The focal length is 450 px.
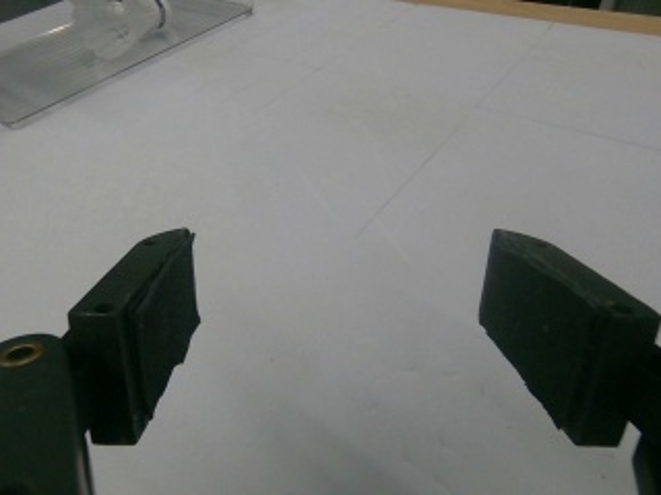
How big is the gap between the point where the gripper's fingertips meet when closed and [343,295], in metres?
0.07

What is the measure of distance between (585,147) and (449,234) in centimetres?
10.1

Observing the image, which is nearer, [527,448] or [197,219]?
[527,448]

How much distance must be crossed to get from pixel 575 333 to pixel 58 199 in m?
0.25

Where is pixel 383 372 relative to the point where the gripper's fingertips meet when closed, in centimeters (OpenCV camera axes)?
(1.6, 3.7, 4.3)

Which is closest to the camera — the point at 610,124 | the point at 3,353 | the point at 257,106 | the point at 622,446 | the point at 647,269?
the point at 3,353

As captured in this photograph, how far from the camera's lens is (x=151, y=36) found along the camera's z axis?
34.9 cm

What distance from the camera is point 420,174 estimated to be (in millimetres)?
232

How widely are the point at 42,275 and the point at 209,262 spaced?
0.254 ft

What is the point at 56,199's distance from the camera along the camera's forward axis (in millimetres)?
235

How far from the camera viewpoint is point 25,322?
177 mm

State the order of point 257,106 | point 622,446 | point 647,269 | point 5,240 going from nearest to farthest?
point 622,446 < point 647,269 < point 5,240 < point 257,106

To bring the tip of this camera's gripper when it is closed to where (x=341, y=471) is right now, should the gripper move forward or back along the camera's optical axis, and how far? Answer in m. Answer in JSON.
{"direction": "forward", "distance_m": 0.021}

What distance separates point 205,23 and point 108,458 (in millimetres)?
361

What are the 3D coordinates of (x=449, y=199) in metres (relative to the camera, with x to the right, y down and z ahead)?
(0.056, -0.023, 0.217)

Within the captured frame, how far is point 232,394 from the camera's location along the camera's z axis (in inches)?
5.97

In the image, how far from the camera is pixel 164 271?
3.16 inches

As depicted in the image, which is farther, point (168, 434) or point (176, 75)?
point (176, 75)

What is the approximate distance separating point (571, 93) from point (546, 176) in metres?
0.09

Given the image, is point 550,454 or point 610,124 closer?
point 550,454

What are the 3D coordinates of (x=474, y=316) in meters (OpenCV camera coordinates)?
(0.053, 0.026, 0.171)

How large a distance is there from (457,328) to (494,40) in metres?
0.26

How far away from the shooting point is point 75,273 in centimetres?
19.6

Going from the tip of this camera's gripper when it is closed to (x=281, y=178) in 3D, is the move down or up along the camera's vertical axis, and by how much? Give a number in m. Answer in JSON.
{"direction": "up", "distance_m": 0.043}

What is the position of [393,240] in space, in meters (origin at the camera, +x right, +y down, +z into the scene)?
(0.027, -0.003, 0.201)

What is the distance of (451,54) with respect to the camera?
0.33 metres

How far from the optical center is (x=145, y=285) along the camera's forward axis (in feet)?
0.24
